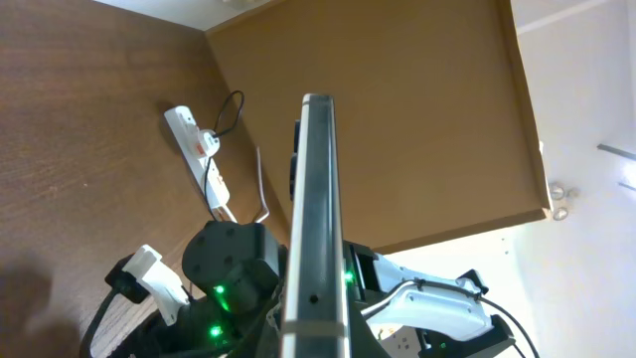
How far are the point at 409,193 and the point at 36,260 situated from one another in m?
0.897

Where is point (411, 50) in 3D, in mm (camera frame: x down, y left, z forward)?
(-359, -259, 891)

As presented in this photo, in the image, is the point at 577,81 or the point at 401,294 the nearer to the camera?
the point at 401,294

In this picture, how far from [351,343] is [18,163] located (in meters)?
0.403

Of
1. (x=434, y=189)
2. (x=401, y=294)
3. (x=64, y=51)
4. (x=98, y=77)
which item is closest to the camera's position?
(x=401, y=294)

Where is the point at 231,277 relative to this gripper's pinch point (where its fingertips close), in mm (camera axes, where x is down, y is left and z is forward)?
(41, 65, 149)

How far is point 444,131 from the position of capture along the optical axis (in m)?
0.940

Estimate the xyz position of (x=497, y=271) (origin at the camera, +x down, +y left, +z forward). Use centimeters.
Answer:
(88.0, -170.5, 305.4)

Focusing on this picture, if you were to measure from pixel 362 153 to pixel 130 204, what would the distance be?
2.246 feet

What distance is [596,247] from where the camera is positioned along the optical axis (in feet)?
9.332

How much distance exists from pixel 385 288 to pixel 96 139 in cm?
40.7

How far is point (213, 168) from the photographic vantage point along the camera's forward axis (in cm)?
65.8

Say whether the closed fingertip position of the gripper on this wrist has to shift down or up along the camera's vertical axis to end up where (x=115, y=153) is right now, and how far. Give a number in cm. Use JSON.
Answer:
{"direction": "up", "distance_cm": 7.0}

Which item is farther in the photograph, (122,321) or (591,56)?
(591,56)

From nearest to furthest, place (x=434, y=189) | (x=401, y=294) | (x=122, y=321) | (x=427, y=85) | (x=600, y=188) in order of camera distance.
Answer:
1. (x=401, y=294)
2. (x=122, y=321)
3. (x=427, y=85)
4. (x=434, y=189)
5. (x=600, y=188)

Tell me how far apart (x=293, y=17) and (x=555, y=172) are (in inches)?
108.65

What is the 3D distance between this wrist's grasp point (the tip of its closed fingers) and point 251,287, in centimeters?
18.3

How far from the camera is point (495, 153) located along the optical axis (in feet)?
3.081

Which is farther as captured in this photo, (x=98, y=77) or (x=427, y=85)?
(x=427, y=85)

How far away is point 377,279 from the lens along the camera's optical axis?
0.318m

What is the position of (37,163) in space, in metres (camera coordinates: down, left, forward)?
(-0.017, 0.296, 0.336)

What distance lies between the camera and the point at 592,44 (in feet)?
7.684

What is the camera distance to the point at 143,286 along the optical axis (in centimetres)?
29.8

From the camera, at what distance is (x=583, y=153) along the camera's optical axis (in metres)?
2.615

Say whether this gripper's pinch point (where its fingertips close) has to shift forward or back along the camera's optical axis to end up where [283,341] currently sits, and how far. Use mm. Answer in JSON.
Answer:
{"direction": "back", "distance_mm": 35}

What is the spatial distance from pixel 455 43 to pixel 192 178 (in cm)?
76.1

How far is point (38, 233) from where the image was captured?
1.031 ft
